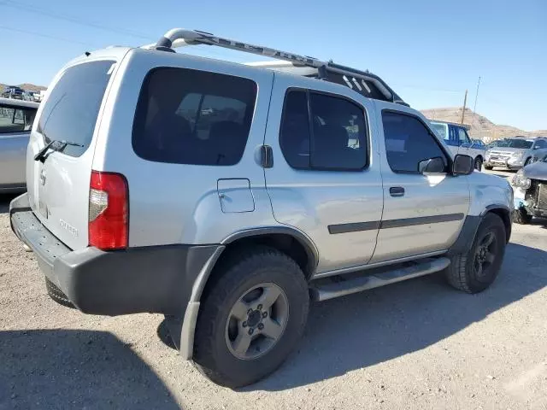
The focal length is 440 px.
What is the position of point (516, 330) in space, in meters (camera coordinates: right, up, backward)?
(2.15, -1.12, -3.90)

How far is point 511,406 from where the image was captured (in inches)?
111

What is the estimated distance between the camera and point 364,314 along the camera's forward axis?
4.05 metres

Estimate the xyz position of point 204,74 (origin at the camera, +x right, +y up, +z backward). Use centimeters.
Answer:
(-40, 76, -257)

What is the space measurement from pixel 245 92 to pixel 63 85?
54.8 inches

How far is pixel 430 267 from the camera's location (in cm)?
410

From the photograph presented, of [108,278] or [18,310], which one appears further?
[18,310]

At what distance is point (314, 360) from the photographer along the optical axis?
10.5ft

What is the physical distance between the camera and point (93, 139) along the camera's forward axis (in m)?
2.30

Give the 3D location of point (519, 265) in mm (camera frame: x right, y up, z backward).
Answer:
(3272, -802, -5855)

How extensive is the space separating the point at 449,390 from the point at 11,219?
3.33 metres

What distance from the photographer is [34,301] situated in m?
3.73

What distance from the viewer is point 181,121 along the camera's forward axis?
2461 mm

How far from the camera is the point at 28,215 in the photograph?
10.5 ft

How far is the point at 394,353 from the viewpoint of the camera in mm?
3377

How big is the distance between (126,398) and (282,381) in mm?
982

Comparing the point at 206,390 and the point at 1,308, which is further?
the point at 1,308

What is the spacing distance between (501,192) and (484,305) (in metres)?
1.21

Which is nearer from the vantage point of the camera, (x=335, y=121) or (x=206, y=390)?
(x=206, y=390)

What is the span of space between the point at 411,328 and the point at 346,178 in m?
1.56

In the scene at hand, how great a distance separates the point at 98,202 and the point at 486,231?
3936 mm

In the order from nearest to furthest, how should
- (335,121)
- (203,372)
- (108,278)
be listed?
(108,278), (203,372), (335,121)

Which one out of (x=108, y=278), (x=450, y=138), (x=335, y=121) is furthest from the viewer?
(x=450, y=138)
